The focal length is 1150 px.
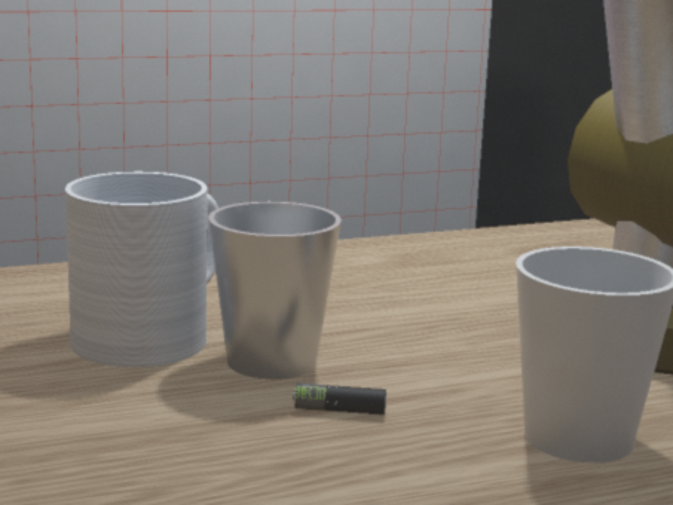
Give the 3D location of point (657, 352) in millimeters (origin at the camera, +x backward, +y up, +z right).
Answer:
(-581, -50, 161)

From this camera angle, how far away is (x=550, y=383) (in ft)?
1.903

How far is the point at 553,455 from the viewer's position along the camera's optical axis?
0.594m

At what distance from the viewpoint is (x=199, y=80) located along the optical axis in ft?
3.705

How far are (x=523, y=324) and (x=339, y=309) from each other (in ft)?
0.749

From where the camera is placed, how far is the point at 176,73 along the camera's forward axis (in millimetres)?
1118

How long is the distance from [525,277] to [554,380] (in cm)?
5.4

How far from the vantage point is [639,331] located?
22.09 inches

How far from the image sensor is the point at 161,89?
43.96 inches

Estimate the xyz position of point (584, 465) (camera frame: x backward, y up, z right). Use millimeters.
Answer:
(-585, -108, 125)

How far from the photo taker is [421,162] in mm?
1252

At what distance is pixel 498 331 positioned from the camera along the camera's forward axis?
30.17 inches
